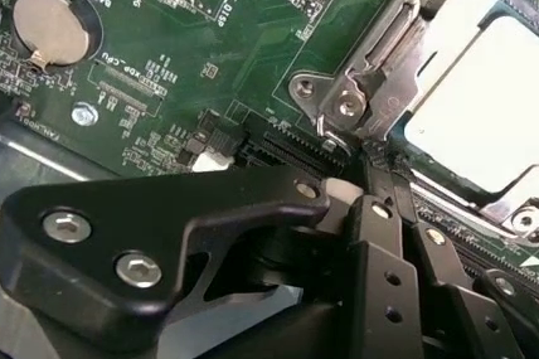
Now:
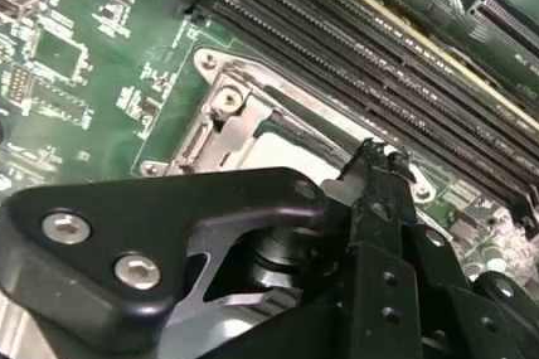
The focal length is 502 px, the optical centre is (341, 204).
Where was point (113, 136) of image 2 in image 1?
[260, 37]
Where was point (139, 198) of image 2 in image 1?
on the gripper
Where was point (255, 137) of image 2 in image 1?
[479, 27]
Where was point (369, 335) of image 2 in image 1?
on the gripper
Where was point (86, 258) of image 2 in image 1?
on the gripper
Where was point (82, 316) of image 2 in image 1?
on the gripper
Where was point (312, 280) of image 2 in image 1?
on the gripper
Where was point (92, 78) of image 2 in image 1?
out of view
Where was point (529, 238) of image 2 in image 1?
out of view
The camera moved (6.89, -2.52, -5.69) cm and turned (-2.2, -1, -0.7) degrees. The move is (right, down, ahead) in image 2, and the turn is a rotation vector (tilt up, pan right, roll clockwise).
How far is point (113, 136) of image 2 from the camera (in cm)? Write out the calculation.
Match in image 1: (260, 37)
Lens distortion: small
With the camera's turn undone = (260, 37) rotated by (2.2, 1, 0.7) degrees = (270, 15)
Shift in x = 270 - 113 = 157 px
Pixels from centre = 270 - 341 = -71 px
Depth = (focal length * move right - pixels from centre * move ahead) / shift = (502 * 6.89 - (-71) * (-5.69)) / 157 = (3458.78 - 403.99) / 157 = 3054.79 / 157 = 19.5 cm
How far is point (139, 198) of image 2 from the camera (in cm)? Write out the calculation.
Match in image 1: it moves with the camera, so can't triangulate
Estimated depth: about 8.3 cm
